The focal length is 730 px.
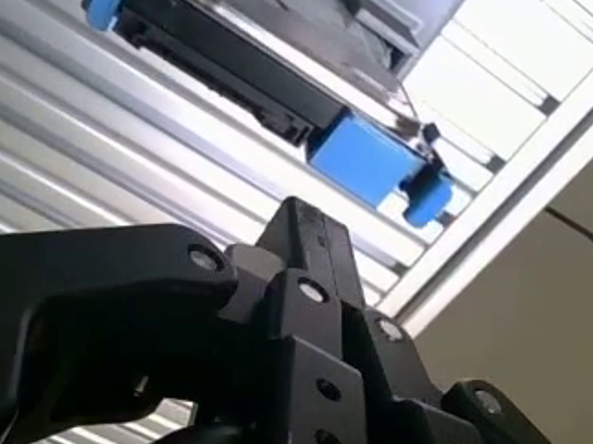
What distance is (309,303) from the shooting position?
0.11 metres

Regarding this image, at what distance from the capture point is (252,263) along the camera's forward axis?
0.425 ft

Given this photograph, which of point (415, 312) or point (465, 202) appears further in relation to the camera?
point (415, 312)

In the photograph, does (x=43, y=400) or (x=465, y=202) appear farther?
(x=465, y=202)

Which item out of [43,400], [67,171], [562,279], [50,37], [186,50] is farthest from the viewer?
[562,279]

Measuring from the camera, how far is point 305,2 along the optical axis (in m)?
0.28

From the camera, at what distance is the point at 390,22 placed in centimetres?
32.4

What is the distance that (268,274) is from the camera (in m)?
0.13

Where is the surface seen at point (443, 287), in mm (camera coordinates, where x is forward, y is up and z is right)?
(427, -39, 86)

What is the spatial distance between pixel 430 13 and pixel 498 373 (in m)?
1.33

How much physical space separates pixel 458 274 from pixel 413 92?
0.376 ft

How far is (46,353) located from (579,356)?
1.60 meters

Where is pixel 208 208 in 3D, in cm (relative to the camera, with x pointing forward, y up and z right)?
(39.8, 0.7, -4.8)

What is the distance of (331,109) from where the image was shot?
8.24 inches

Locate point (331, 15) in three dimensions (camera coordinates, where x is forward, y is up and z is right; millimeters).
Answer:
(288, 80, 13)

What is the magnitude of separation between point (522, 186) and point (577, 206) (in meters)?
1.02

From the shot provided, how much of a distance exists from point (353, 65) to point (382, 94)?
0.01 metres

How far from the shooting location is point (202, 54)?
0.20 meters

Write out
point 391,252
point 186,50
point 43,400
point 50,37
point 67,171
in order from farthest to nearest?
point 391,252 > point 67,171 > point 50,37 > point 186,50 > point 43,400

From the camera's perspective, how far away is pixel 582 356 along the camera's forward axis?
5.042 feet

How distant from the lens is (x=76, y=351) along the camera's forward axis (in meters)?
0.09

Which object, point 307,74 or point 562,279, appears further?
point 562,279

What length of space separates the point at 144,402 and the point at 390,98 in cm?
14.9
